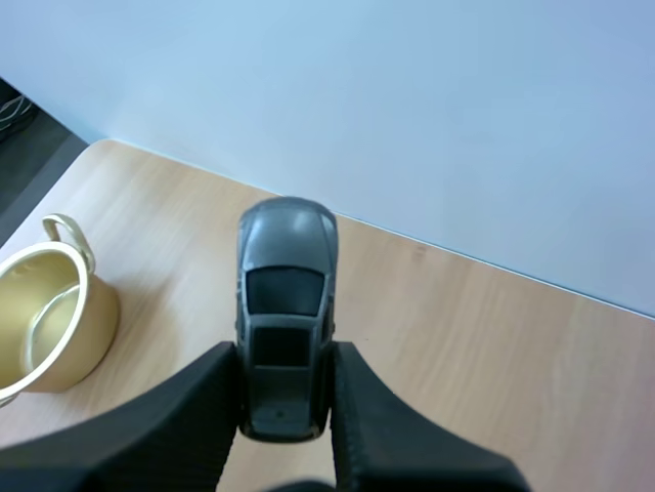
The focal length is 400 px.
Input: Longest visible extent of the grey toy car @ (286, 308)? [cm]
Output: 6.6
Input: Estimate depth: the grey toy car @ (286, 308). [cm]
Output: 9.8
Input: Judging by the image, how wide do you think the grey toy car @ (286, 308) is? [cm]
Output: 2.4
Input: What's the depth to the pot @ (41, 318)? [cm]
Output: 45.5
